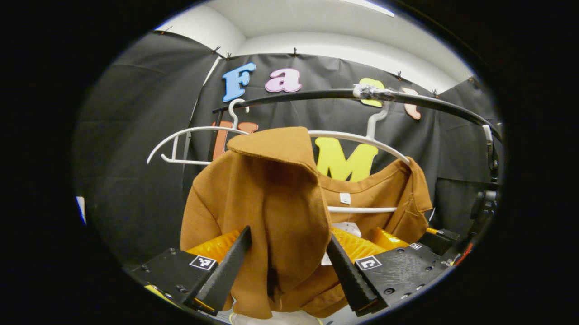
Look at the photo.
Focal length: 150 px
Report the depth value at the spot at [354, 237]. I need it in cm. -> Looks like 10.4 centimeters.
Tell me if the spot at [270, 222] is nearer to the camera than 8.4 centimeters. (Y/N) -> N
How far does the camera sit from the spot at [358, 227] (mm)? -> It's 186 millimeters away.
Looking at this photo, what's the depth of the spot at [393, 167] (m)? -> Roughly 0.171 meters.
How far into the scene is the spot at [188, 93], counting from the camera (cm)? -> Depth: 67.2 centimeters.
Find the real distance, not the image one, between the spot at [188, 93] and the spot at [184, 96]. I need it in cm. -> I get 4.0 centimeters.
